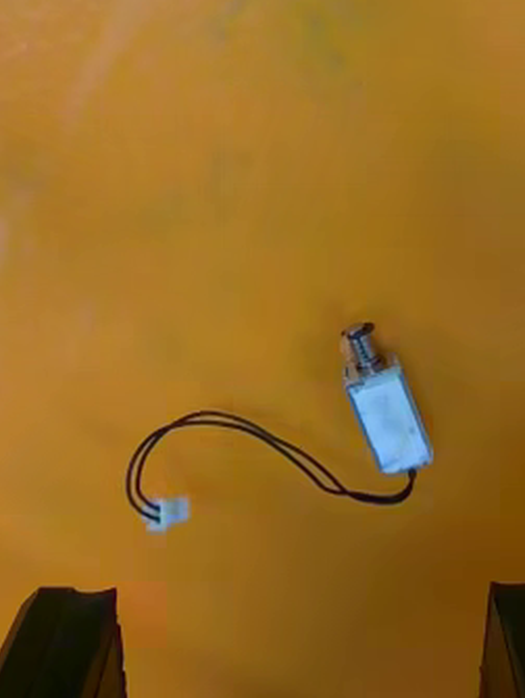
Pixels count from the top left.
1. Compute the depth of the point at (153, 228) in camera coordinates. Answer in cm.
15.6 centimeters
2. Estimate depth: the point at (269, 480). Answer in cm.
17.9 centimeters
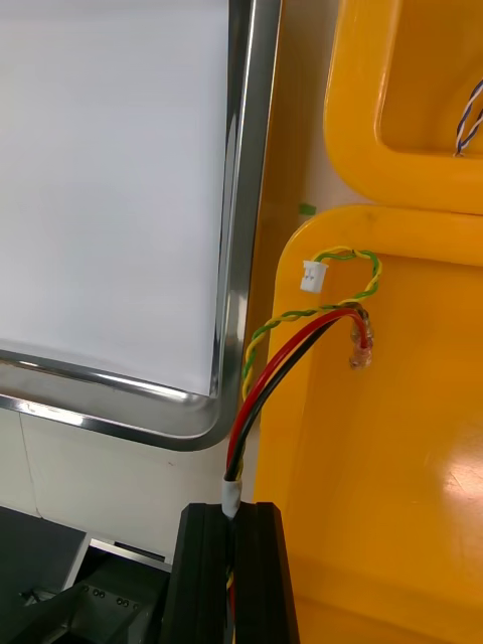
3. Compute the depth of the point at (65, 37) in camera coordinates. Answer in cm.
18.8 centimeters
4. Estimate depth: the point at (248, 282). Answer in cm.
18.3 centimeters
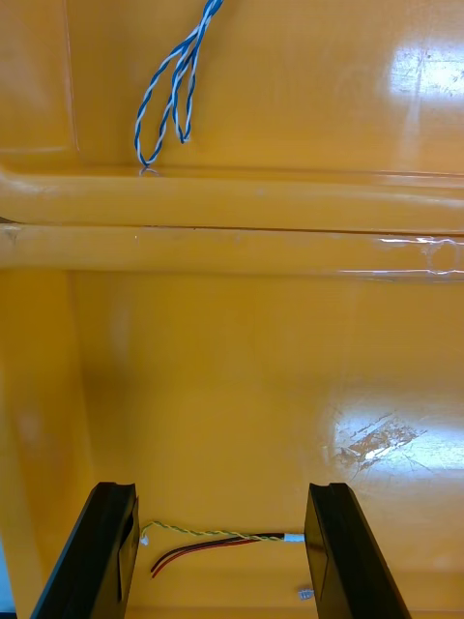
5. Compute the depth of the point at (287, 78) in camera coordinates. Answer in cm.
16.6 centimeters
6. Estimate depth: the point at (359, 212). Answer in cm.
12.2 centimeters
